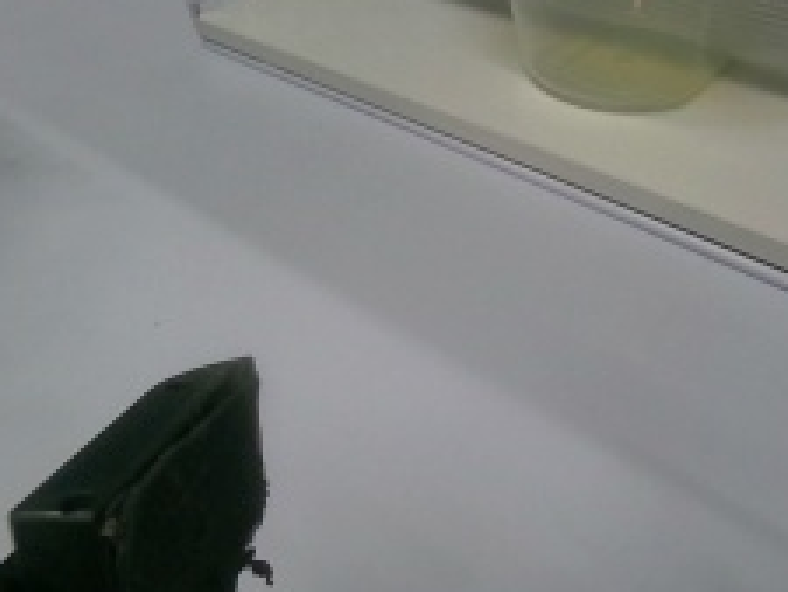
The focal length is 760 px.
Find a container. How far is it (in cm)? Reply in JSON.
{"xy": [621, 12], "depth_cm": 24.0}
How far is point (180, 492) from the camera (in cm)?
7.3
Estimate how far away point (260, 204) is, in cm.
27.2
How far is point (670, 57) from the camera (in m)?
0.254
